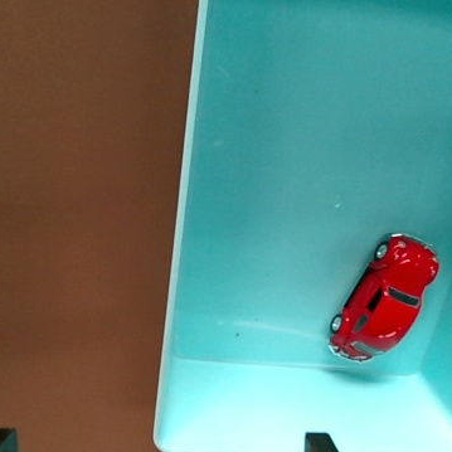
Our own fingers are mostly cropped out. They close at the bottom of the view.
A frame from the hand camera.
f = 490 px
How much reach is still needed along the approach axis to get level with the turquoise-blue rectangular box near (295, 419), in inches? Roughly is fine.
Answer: 8 inches ahead.
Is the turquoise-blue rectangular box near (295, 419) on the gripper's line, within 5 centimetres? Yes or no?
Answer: No.
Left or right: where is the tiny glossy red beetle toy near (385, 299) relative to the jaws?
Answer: Right, no doubt.
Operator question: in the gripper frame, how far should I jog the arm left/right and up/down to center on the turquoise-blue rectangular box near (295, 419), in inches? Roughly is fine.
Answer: Move the gripper 3 inches to the right and 3 inches down.
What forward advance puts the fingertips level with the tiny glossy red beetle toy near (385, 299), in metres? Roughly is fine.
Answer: 0.20 metres more.
